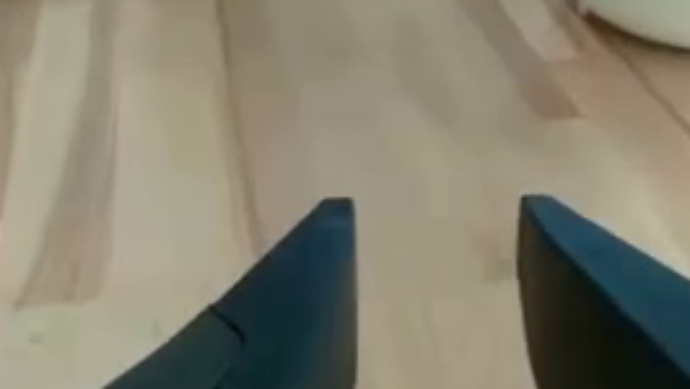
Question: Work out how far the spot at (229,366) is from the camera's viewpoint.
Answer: 67 mm

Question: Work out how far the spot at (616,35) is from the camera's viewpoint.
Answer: 468 mm

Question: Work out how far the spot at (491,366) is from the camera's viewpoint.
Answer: 292 mm

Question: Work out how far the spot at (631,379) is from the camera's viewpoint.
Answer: 73 mm

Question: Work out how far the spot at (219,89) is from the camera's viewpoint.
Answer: 413 mm

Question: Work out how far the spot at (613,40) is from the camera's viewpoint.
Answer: 462 mm

